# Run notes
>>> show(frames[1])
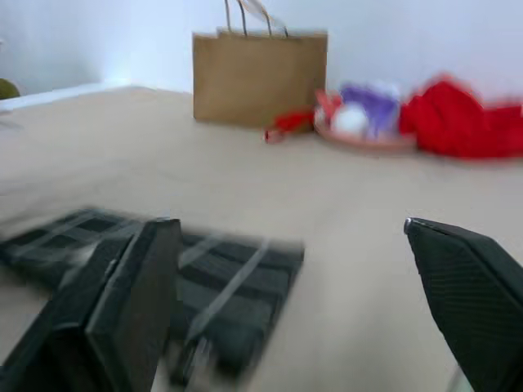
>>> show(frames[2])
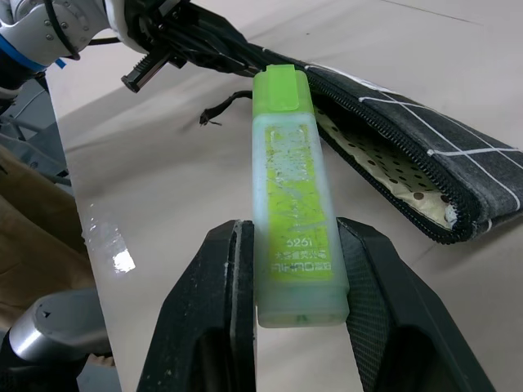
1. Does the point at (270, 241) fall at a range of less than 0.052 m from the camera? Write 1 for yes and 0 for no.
0
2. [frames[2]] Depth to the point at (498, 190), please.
0.127 m
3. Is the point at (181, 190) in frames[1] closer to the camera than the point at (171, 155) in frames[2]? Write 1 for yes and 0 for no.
0
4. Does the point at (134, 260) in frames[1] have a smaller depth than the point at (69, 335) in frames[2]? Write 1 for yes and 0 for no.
1
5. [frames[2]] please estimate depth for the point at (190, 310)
0.061 m
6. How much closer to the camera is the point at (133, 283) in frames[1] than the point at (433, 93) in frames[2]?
0.183 m
